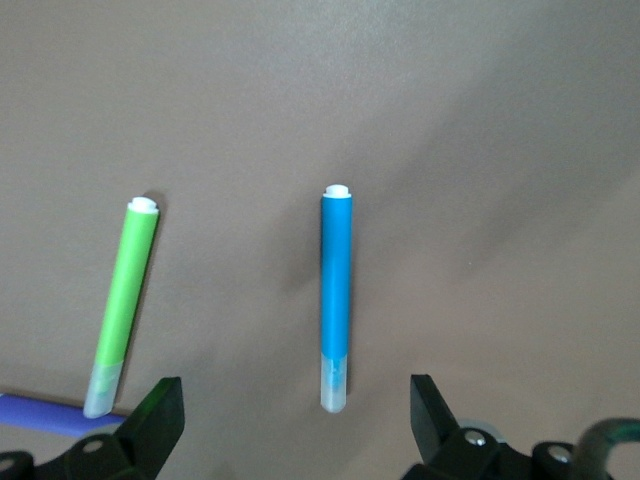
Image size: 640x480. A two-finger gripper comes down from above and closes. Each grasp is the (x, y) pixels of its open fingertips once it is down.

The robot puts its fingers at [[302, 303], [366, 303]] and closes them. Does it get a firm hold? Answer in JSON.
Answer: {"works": true}

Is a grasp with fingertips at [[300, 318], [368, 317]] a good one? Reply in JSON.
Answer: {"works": true}

